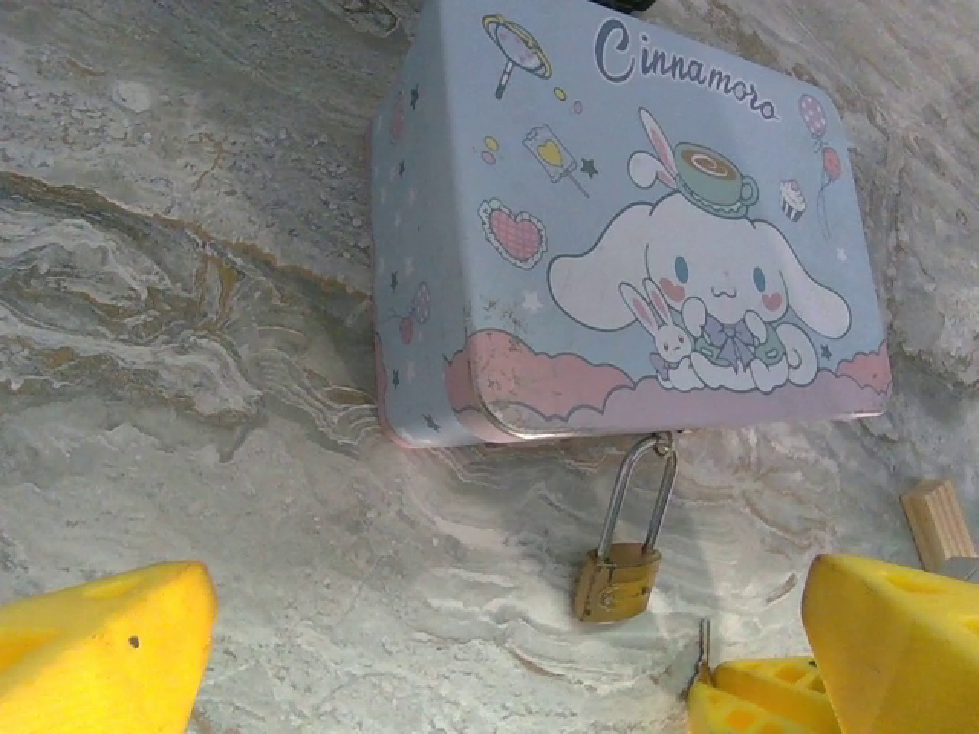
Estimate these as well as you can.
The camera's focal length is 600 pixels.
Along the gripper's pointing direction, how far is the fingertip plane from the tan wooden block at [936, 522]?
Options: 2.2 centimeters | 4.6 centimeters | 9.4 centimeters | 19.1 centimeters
19.1 centimeters

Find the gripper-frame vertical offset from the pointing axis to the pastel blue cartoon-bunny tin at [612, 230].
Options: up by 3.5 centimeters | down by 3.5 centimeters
up by 3.5 centimeters

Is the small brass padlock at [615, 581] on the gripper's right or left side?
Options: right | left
right

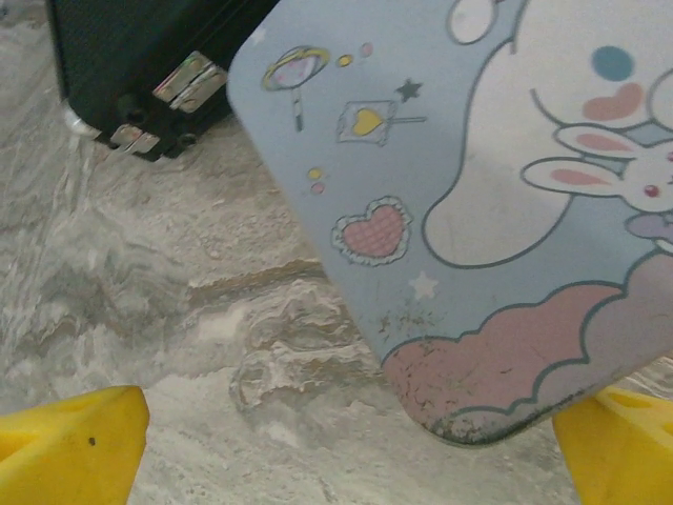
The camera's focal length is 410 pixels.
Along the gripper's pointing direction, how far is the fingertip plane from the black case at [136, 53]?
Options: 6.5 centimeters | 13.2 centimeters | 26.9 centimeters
13.2 centimeters

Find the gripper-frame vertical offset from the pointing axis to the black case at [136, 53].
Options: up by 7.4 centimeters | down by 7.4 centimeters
up by 7.4 centimeters

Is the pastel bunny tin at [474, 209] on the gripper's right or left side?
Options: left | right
right

